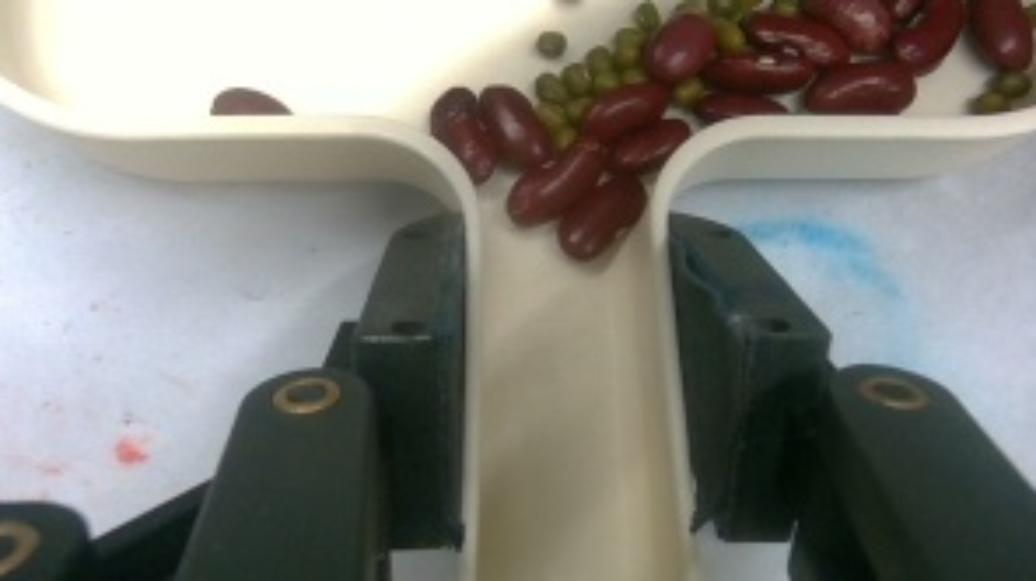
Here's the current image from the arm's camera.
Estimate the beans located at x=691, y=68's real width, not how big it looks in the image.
11 mm.
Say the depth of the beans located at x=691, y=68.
105 mm.
